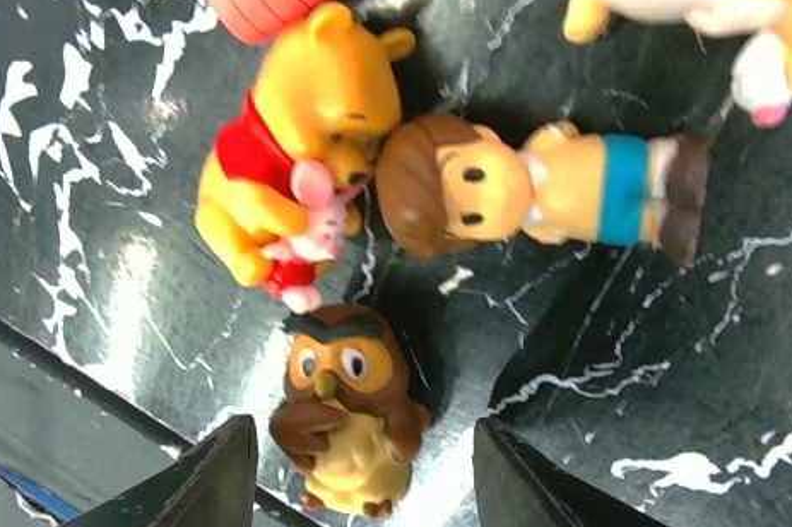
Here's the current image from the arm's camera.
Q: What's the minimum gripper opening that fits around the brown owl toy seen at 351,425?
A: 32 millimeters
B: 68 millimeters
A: A
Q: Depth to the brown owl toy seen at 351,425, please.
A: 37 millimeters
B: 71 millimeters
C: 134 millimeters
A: C
